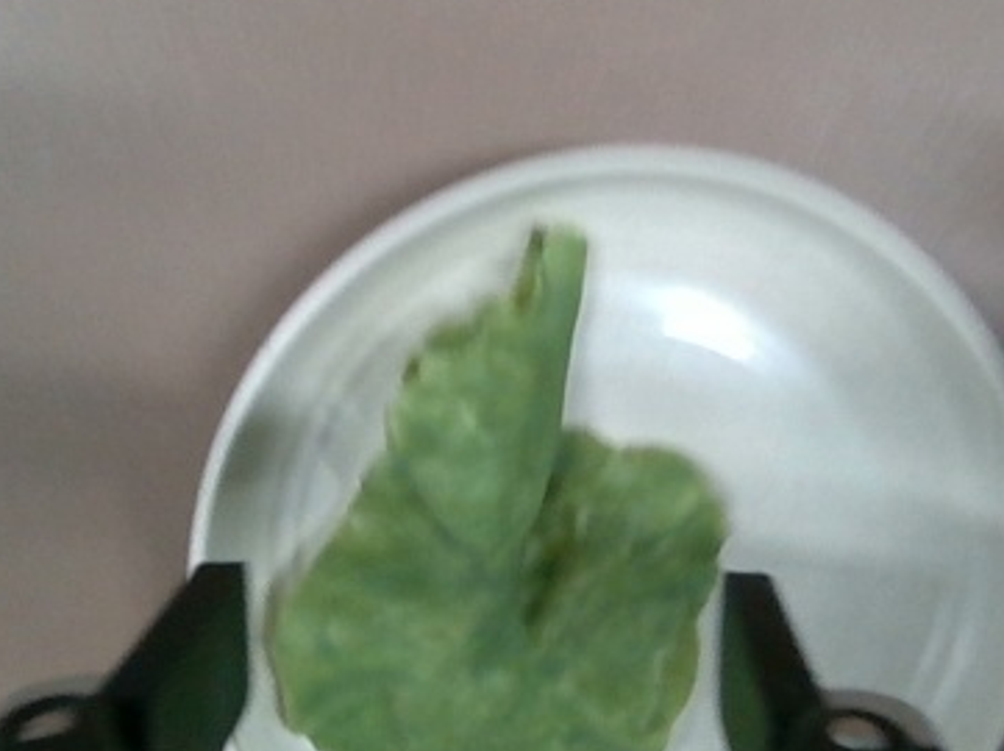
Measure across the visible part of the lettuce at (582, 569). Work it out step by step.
Real size ≈ 8.7 cm
Opposite edges: (383, 454), (696, 635)
Size in the image = √((696 − 383)² + (635 − 454)²) = 362 px
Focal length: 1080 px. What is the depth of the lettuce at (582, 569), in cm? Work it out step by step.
Distance from the camera = focal length × real size ÷ size in the image = 1080 × 8.7 ÷ 362 = 26.0 cm
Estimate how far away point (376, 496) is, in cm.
25.2
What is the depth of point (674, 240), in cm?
25.4
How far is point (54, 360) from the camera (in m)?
0.25
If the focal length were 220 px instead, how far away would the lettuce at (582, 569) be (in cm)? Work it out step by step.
Distance from the camera = focal length × real size ÷ size in the image = 220 × 8.7 ÷ 362 = 5.3 cm
